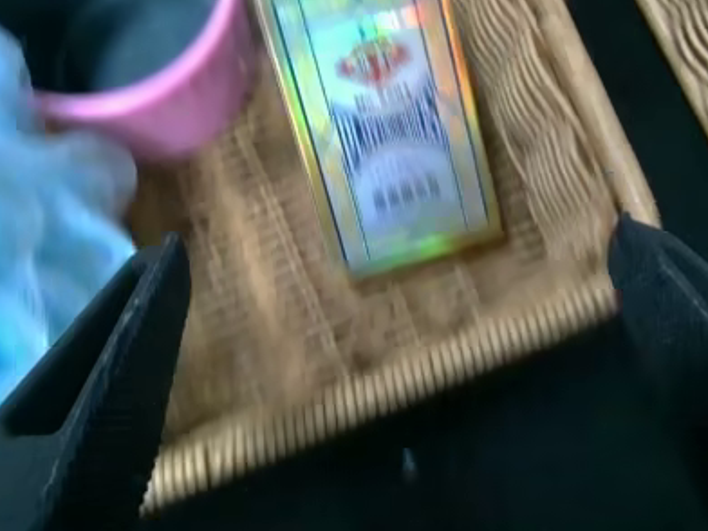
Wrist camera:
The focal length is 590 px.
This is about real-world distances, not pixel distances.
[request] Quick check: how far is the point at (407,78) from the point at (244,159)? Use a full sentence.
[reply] The segment joining the point at (407,78) and the point at (244,159) has a length of 2.8 inches.
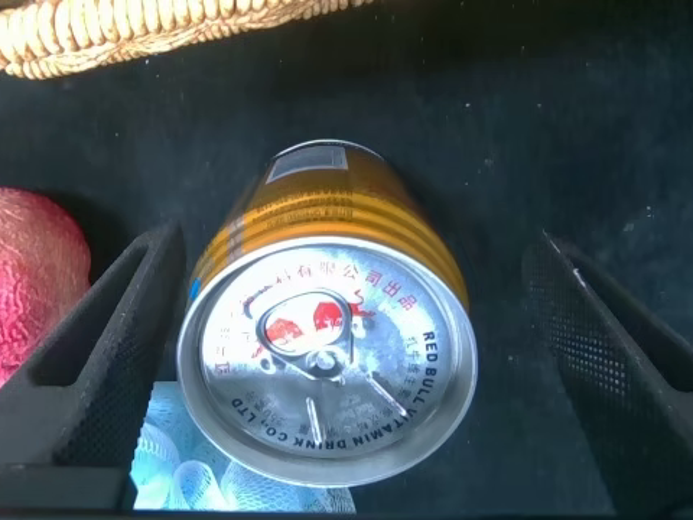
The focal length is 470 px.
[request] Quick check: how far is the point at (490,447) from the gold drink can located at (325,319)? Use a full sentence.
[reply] The segment joining the point at (490,447) and the gold drink can located at (325,319) has a length of 6.1 inches.
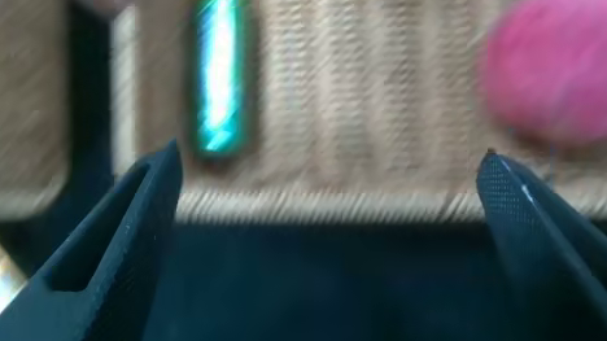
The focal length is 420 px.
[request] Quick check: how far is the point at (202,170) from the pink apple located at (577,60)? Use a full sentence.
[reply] The segment joining the point at (202,170) and the pink apple located at (577,60) has a length of 7.0 inches.
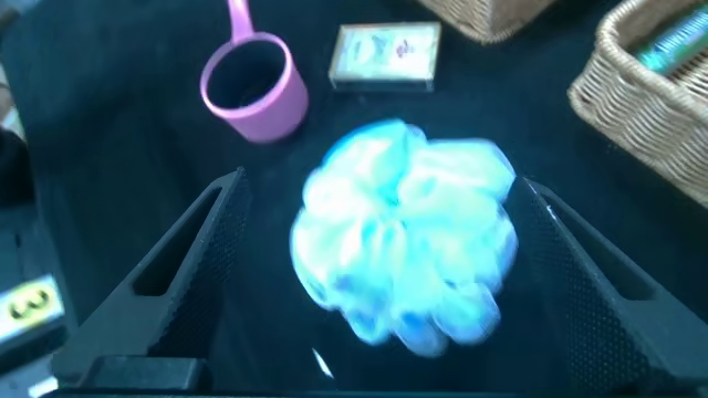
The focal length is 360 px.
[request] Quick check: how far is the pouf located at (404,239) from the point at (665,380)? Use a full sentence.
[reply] The segment joining the pouf located at (404,239) and the point at (665,380) has a length of 4.9 inches.
